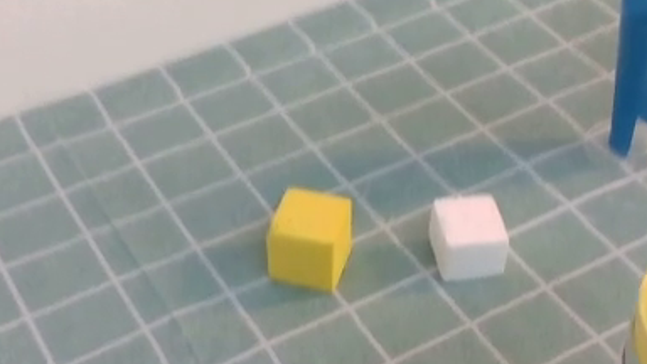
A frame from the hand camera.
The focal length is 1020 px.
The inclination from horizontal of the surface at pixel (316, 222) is 2°.
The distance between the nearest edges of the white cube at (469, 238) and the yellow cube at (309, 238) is 4.3 centimeters.
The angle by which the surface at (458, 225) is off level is 1°.
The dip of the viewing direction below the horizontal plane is 42°.
